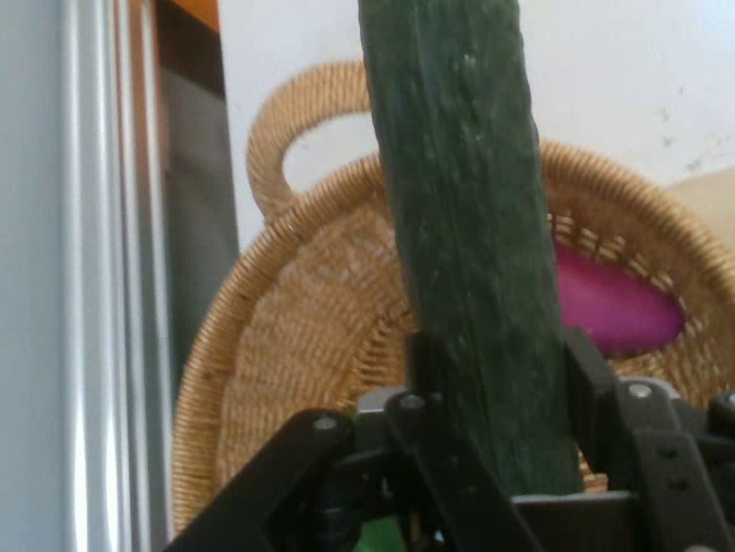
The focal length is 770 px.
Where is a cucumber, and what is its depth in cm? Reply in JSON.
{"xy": [442, 44], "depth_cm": 15.5}
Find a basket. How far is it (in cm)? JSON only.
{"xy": [309, 321], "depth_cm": 38.7}
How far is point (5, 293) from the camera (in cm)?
54.8
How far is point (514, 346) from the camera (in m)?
0.162
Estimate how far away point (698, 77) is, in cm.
35.9
